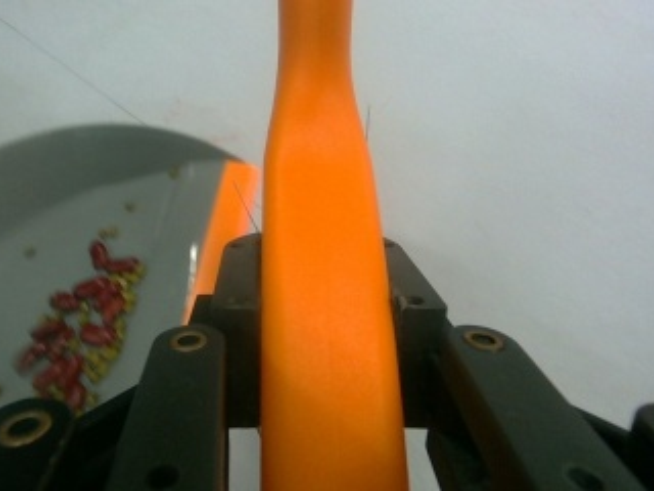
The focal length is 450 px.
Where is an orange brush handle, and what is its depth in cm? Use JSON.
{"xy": [332, 404], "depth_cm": 7.0}
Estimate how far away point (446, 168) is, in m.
0.21
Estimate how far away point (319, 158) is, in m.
0.09
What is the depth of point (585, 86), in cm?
22.4
